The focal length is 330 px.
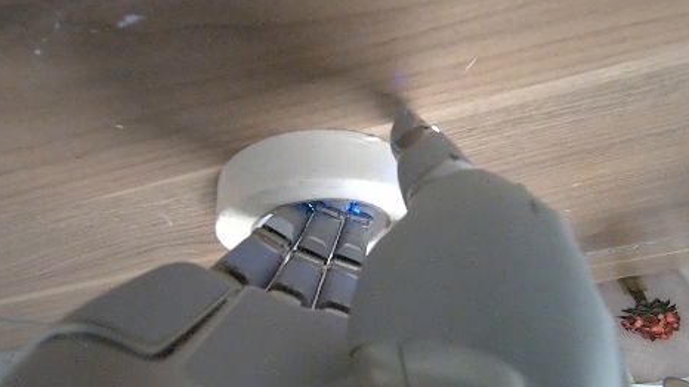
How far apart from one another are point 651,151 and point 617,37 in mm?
99

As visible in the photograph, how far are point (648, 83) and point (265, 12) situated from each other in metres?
0.165

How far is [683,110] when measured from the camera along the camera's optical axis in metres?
0.165

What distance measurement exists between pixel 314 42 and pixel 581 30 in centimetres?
9.9

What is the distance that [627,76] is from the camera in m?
0.144

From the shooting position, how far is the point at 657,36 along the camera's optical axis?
130 millimetres

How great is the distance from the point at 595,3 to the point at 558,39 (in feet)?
0.044

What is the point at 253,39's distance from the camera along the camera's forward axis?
0.380ft

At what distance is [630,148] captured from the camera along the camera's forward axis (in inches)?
7.25

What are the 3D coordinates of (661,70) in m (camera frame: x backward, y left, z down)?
(-0.143, -0.137, -0.049)

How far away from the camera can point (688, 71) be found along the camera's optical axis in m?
0.145

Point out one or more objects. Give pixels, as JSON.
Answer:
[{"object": "roll", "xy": [303, 186]}]

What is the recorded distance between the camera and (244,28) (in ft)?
0.370

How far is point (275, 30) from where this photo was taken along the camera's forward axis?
0.374 ft

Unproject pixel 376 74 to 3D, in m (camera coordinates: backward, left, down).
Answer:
(-0.131, -0.012, -0.042)
